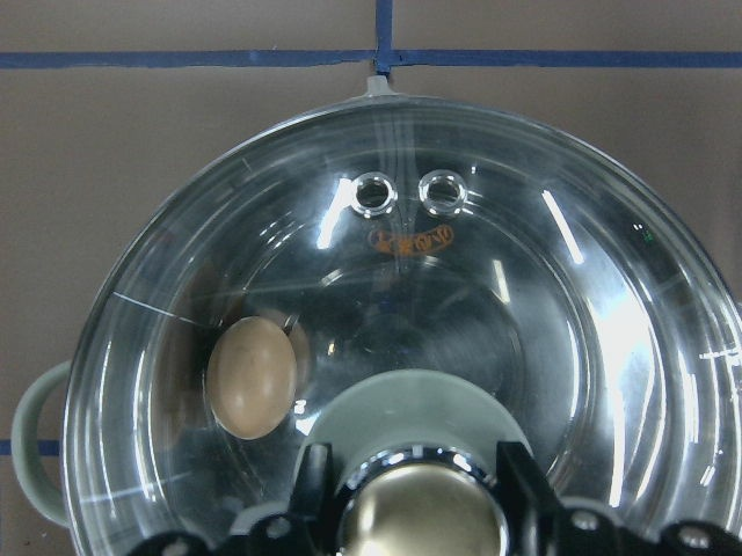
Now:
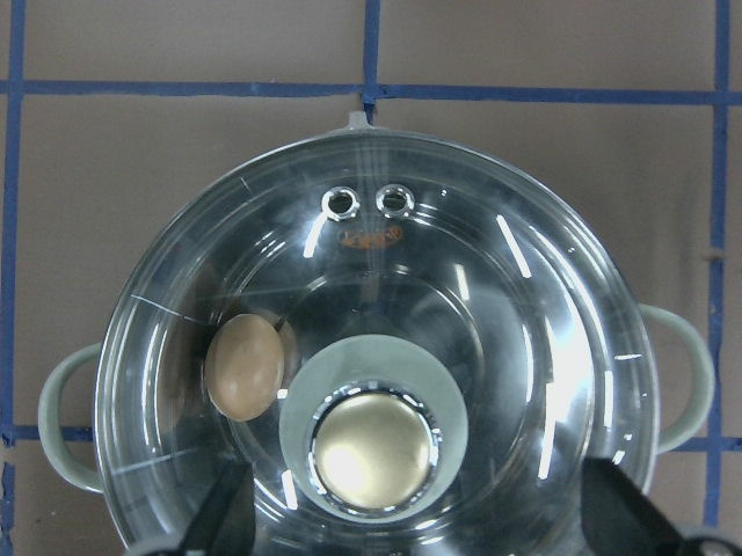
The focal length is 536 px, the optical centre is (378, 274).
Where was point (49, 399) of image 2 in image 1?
[22, 420]
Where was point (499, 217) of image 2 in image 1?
[551, 194]
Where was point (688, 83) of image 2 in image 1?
[741, 43]
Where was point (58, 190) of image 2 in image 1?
[35, 177]
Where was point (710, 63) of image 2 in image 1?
out of view
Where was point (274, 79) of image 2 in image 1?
[275, 46]
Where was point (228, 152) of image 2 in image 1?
[226, 130]
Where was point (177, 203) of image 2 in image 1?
[170, 189]
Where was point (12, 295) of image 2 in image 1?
out of view
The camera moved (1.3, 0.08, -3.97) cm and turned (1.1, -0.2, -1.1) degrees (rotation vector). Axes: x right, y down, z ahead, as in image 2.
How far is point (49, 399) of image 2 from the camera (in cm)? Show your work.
In image 1: (22, 420)
Lens distortion: small
Corrected for the turn = (22, 420) rotated by (-1.1, 0.2, 1.1) degrees = (20, 424)
Shift in x = 20 - 49 = -29 px
Pixels from centre = 20 - 378 = -358 px
Depth = (focal length * move right - pixels from centre * move ahead) / shift = (536 * 1.3 - (-358) * (-3.97)) / (-29) = (696.8 - 1421.26) / (-29) = -724.46 / (-29) = 25.0 cm
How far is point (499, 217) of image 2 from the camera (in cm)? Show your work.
In image 1: (551, 194)
Lens distortion: small
Corrected for the turn = (551, 194) rotated by (-1.1, 0.2, 1.1) degrees = (554, 208)
Shift in x = 554 - 499 = 55 px
Pixels from centre = 554 - 378 = 176 px
Depth = (focal length * move right - pixels from centre * move ahead) / shift = (536 * 1.3 - 176 * (-3.97)) / 55 = (696.8 - (-698.72)) / 55 = 1395.52 / 55 = 25.4 cm
